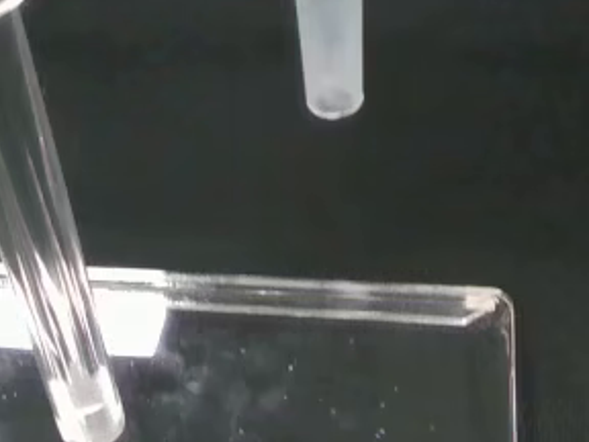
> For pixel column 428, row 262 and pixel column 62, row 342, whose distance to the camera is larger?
Pixel column 428, row 262.
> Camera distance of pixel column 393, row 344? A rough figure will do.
Approximately 31 cm.
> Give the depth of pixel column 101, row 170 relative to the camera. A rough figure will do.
Approximately 36 cm.
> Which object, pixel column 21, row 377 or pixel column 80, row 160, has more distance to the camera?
Pixel column 80, row 160.
